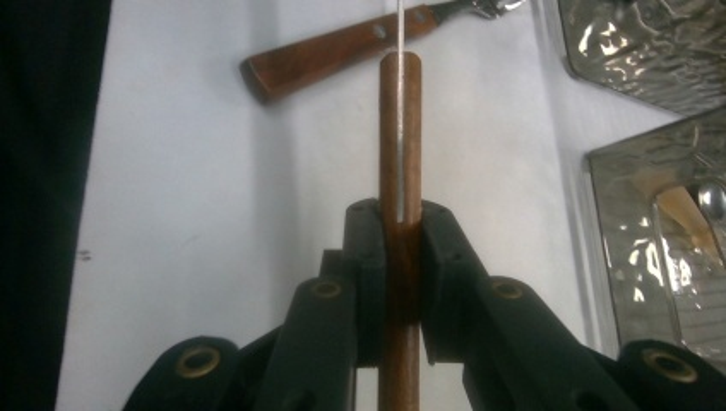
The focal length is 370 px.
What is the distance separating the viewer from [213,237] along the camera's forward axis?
0.116 metres

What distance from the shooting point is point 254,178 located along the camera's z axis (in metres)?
0.126

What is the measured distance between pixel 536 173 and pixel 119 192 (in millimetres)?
191

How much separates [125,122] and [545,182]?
0.196 meters

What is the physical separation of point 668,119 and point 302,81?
1.040 ft

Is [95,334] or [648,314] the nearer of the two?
[95,334]

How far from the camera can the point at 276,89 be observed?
126 millimetres

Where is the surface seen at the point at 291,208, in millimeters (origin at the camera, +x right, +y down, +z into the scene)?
(-24, 0, 131)

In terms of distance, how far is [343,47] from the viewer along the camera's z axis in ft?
0.468

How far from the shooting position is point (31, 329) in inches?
3.61

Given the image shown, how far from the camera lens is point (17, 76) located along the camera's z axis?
4.00 inches

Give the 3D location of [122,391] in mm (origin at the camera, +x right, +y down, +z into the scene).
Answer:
(-64, 49, 98)

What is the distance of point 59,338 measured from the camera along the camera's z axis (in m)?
0.094

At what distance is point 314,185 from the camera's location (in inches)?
5.37

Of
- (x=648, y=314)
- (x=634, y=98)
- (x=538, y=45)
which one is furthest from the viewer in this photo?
(x=634, y=98)

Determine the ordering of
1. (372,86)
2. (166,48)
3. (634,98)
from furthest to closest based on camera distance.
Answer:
(634,98) > (372,86) > (166,48)

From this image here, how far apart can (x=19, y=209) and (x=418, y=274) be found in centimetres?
10.3

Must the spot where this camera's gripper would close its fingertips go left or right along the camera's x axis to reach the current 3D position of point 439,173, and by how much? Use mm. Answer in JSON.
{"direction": "right", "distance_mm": 26}

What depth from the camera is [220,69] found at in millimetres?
128

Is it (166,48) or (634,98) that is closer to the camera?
(166,48)

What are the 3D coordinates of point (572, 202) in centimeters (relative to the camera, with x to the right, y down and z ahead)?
(12.1, -0.2, 21.3)

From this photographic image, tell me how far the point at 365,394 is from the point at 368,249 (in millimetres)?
65

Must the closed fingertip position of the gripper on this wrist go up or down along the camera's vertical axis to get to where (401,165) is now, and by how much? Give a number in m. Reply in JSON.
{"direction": "up", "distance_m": 0.018}

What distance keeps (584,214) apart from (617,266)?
0.033 meters

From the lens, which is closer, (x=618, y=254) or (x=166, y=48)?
(x=166, y=48)

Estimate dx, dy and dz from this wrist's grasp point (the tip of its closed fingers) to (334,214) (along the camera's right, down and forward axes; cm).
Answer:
(-1.9, -0.5, 2.6)

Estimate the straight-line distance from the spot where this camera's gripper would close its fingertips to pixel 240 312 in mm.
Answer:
53
